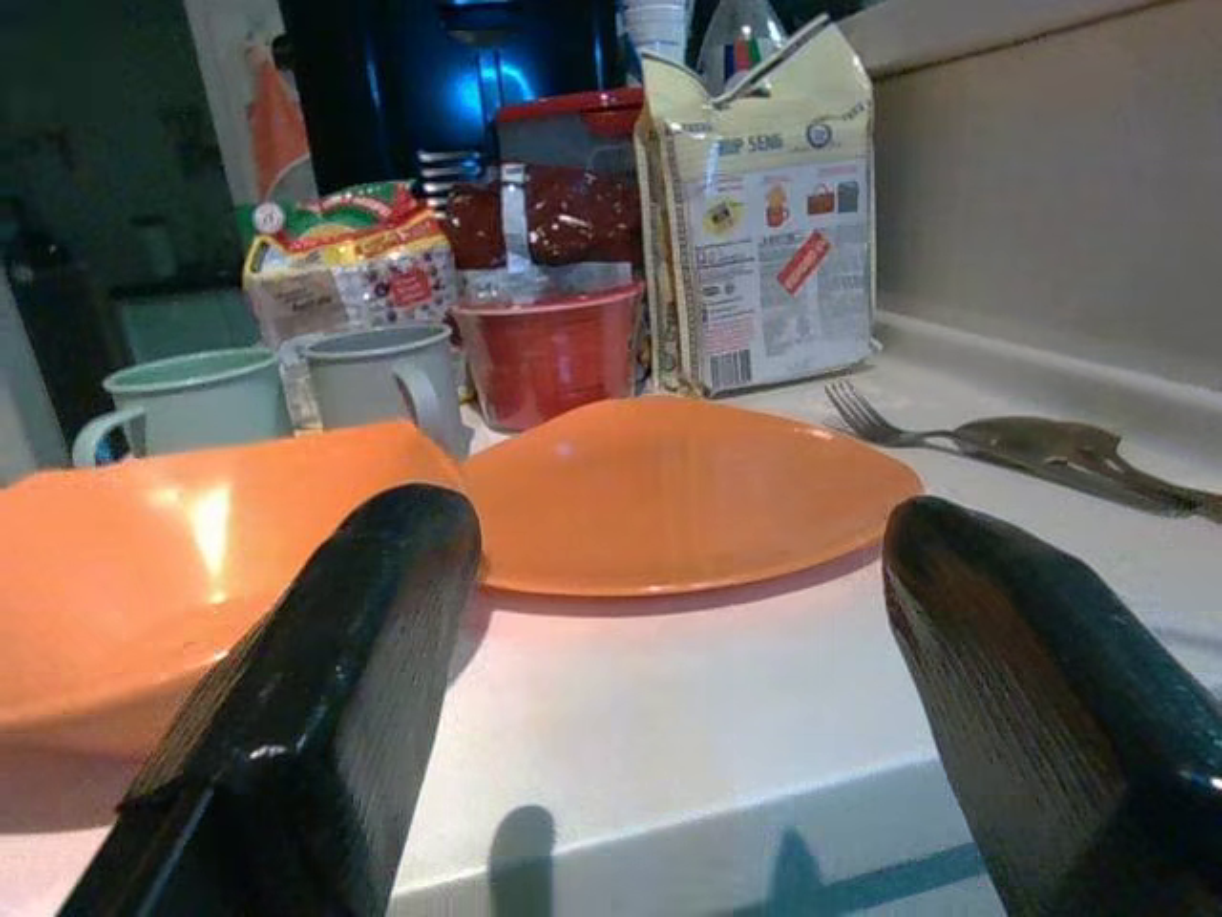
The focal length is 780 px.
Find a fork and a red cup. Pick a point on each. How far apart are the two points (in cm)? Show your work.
Fork: at (863, 419), depth ≈ 43.8 cm
Red cup: at (545, 358), depth ≈ 46.3 cm
Difference in the image plane ≈ 18.6 cm
Depth difference = 46.3 - 43.8 = 2.5 cm
Straight-line distance = sqrt(difference in the image plane^2 + depth difference^2) = sqrt(18.6^2 + 2.5^2) = 18.8 cm
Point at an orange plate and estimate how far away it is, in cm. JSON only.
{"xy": [138, 564], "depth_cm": 28.8}
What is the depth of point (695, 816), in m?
0.187
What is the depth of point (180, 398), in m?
0.364
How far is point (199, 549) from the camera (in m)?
0.300
